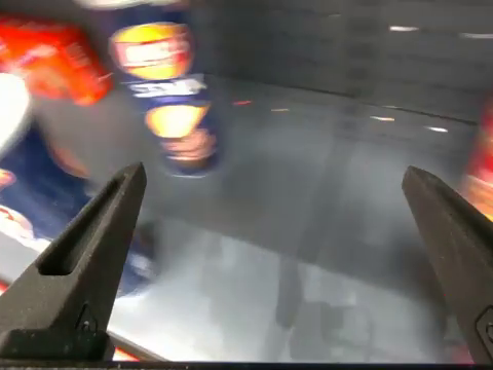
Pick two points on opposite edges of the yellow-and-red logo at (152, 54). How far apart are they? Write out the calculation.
Actual size: about 4.5 cm
Endpoints: (148, 23), (156, 79)
Size in pixels = sqrt((156 - 148)^2 + (79 - 23)^2) = 57 px
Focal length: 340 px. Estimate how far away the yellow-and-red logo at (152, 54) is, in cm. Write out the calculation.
Depth = focal length * actual size / size in pixels = 340 * 4.5 / 57 = 26.8 cm
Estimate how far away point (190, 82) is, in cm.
31.3
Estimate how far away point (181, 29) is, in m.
0.278
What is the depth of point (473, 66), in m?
0.303
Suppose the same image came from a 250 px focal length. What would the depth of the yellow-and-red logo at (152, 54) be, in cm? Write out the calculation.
Depth = focal length * actual size / size in pixels = 250 * 4.5 / 57 = 19.7 cm
